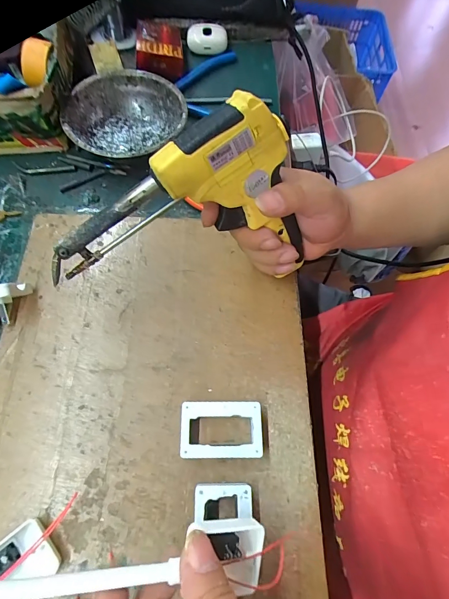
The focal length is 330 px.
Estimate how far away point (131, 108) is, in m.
0.344
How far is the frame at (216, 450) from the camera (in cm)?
25.7
